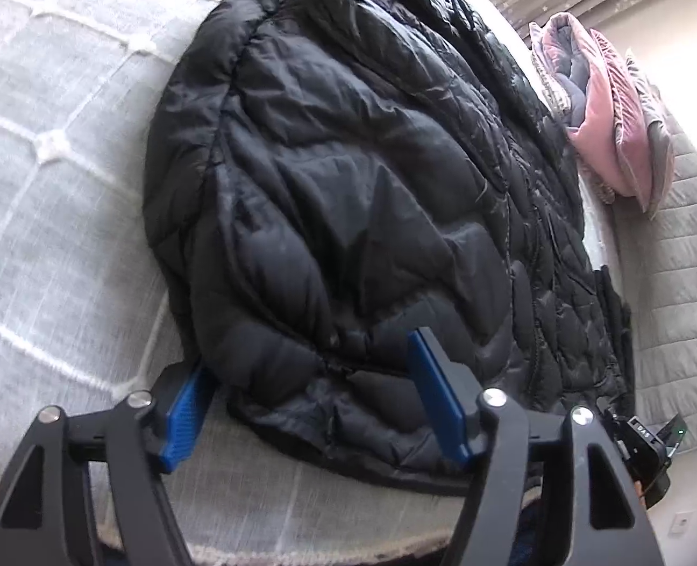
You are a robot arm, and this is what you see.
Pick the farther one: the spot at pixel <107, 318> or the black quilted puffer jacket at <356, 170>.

The black quilted puffer jacket at <356, 170>.

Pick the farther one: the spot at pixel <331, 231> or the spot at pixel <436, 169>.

The spot at pixel <436, 169>.

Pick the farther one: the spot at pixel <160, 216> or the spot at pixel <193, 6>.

The spot at pixel <193, 6>.

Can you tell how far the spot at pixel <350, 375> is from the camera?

0.129 metres.

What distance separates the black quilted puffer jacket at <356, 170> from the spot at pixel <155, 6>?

0.154 metres.

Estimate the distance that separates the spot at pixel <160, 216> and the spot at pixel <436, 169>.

0.119 metres.

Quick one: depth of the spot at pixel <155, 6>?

0.110 metres.

